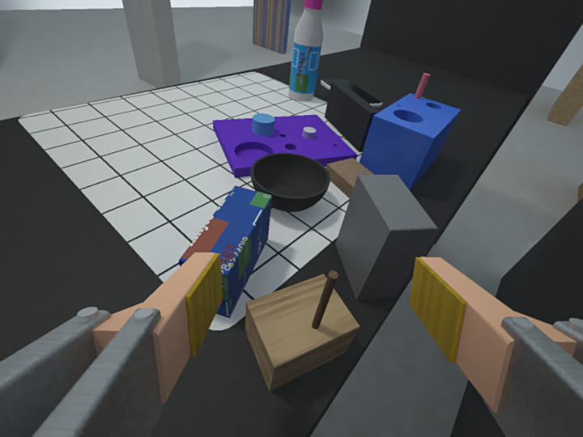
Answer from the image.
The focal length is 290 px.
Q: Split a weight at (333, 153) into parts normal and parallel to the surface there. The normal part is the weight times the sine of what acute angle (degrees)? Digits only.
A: 88
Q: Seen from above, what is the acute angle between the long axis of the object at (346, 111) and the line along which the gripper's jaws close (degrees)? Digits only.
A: 68
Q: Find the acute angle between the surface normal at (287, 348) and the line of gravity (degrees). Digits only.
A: 0
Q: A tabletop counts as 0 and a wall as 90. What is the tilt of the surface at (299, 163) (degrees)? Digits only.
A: 77
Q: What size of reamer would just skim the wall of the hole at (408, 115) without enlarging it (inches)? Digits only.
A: 1.5
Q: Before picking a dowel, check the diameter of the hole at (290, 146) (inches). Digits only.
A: 0.7
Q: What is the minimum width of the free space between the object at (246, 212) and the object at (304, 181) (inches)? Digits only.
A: 1.0
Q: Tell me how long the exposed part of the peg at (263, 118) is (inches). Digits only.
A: 0.8
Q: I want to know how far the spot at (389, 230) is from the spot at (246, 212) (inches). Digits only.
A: 4.3
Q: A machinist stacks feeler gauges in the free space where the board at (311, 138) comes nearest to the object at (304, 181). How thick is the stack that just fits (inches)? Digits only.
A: 0.7
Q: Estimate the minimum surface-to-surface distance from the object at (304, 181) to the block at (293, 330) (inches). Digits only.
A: 3.6
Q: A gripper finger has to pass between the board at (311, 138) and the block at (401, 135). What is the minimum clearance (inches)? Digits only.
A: 0.4
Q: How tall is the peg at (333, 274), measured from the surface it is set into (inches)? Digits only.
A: 2.1
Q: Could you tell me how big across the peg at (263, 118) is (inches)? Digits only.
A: 1.2
